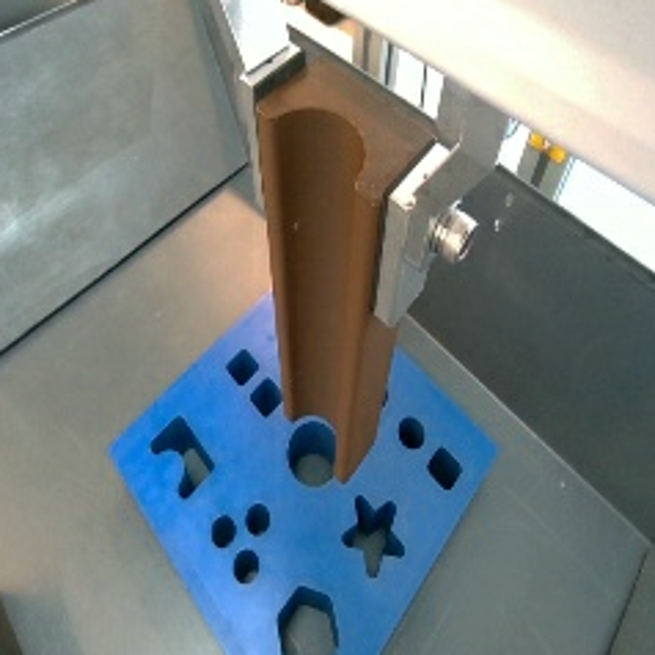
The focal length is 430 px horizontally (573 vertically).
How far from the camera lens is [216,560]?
0.993 ft

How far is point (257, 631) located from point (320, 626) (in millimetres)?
65

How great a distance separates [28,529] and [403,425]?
1.064 ft

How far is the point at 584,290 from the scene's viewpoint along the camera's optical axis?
0.331 m

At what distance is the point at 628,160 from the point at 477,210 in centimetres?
31.7

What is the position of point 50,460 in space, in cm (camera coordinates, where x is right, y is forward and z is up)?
(-25.2, 37.9, -9.1)

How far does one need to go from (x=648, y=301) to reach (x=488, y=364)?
14.0 centimetres

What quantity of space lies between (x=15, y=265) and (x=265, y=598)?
36.9cm

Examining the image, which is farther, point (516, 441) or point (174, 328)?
point (174, 328)

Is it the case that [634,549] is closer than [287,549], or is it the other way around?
[287,549]

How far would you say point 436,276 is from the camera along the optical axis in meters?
0.427

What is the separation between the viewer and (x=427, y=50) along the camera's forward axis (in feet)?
0.269

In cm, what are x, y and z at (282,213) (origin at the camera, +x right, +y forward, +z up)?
(-1.5, 14.0, 2.8)

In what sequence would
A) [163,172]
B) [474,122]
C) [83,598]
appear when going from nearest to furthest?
1. [474,122]
2. [83,598]
3. [163,172]

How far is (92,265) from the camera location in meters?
0.470

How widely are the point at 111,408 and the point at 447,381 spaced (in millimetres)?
330

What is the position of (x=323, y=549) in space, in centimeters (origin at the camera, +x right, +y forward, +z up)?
(-0.3, 30.9, -12.0)

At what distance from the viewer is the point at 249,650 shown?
27.8 centimetres

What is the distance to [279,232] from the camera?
5.70 inches

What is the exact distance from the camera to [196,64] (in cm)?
53.8

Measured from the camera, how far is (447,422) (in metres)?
0.360

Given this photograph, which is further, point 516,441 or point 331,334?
point 516,441

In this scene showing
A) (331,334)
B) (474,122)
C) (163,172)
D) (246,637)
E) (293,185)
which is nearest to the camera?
(474,122)
